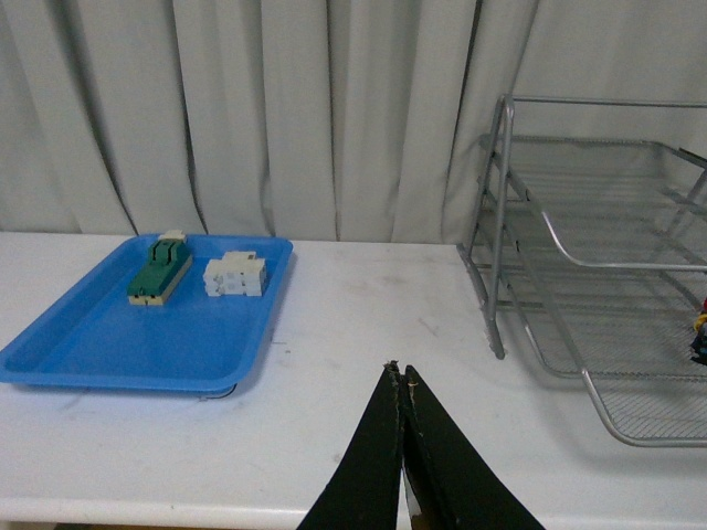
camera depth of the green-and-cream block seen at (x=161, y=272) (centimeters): 60.6
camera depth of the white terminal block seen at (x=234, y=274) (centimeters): 59.6
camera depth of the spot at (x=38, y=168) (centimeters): 70.9
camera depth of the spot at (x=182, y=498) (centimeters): 35.6
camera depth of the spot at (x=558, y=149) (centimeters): 64.0
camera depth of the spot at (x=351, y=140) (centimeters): 64.7
